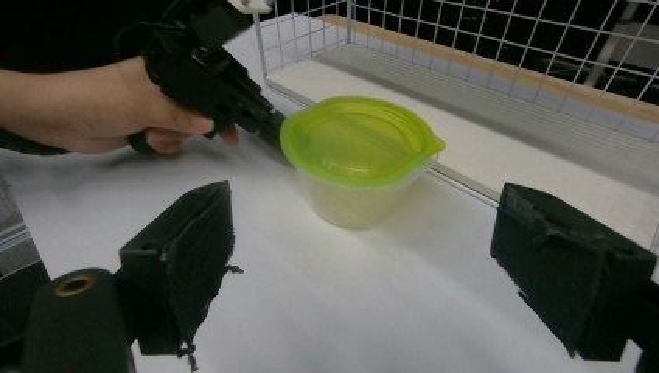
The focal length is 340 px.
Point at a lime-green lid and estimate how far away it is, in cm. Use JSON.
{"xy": [355, 139], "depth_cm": 24.3}
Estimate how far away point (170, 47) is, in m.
0.23
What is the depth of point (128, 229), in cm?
25.9
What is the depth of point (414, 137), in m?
0.24
